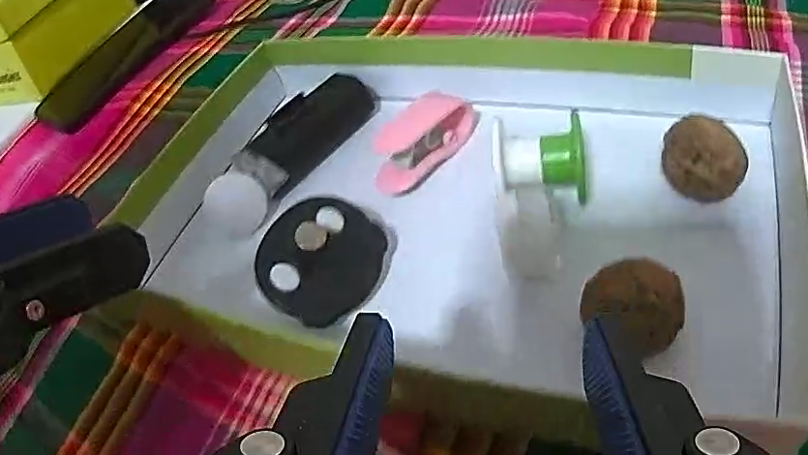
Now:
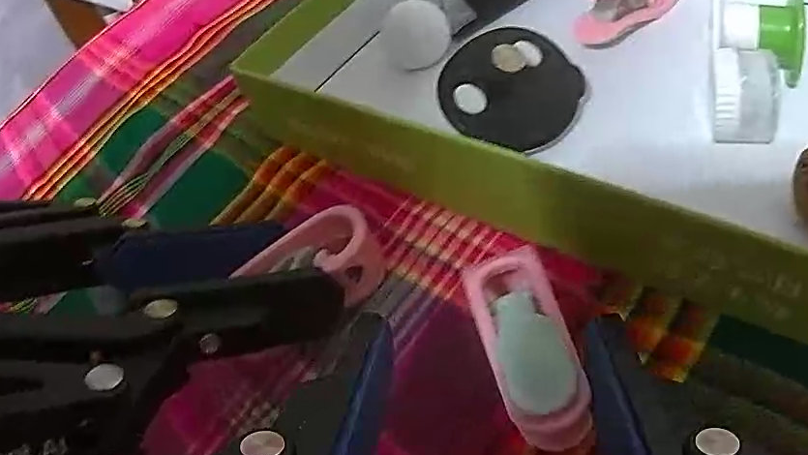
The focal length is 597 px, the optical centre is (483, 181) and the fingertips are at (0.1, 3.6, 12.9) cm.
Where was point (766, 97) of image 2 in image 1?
[548, 235]
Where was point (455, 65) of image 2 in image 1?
[268, 244]
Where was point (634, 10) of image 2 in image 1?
[431, 151]
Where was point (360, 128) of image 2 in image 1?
[193, 321]
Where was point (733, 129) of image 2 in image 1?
[521, 269]
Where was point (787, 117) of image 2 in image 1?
[579, 238]
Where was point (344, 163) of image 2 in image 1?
[191, 336]
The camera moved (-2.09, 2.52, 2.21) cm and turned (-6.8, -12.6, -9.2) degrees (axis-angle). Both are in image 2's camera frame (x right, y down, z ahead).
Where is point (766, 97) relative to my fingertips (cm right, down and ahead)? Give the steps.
Match in image 1: (548, 235)
Lens distortion: too large to triangulate
Depth by eye ~ 14.9 cm
Right of the camera ~ 7.8 cm
Down from the camera ~ -2.3 cm
From the fingertips = (right, down, depth) - fingertips = (7.8, -2.3, 14.9) - (0.1, 3.6, 12.9) = (7.7, -5.9, 2.0) cm
Between the fingers? no
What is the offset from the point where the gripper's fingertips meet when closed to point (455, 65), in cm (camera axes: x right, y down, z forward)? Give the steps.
Match in image 1: (268, 244)
Lens distortion: small
Corrected for the turn = (268, 244) rotated by (6.8, 12.6, 9.2) degrees = (406, 148)
Parallax in y = 148 - 65 = 83 px
Pixels from centre = 148 - 181 = -33 px
Depth = (focal length * move down - pixels from centre * move ahead) / parallax = (597 * 2.52 - (-33) * 2.21) / 83 = (1504.44 - (-72.93)) / 83 = 1577.37 / 83 = 19.0 cm
Right of the camera = (x - centre x) * depth / focal length = (455 - 483) * 19.0 / 597 = -0.9 cm
Down from the camera = (y - centre y) * depth / focal length = (65 - 181) * 19.0 / 597 = -3.7 cm
From the fingertips = (right, down, depth) - fingertips = (-0.9, -3.7, 19.0) - (0.1, 3.6, 12.9) = (-1.0, -7.3, 6.1) cm
Between the fingers? no
